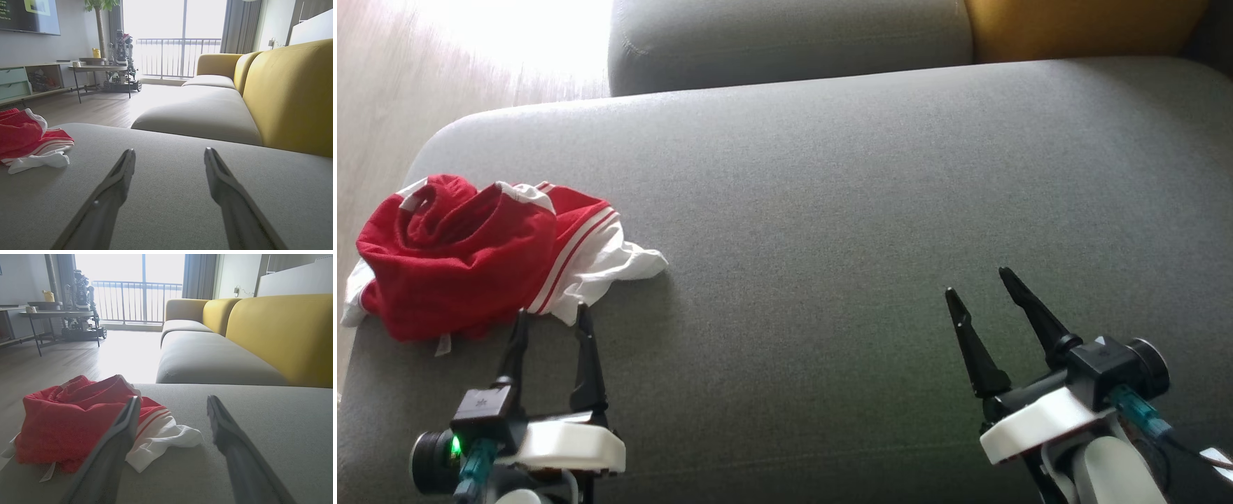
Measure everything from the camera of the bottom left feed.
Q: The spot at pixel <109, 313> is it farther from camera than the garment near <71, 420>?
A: Yep.
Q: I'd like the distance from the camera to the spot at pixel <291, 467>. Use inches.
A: About 10.0 inches from the camera.
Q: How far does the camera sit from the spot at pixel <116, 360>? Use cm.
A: Its depth is about 183.8 centimeters.
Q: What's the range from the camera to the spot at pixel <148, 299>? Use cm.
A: Around 329.5 centimeters.
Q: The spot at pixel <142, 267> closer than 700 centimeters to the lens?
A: Yep.
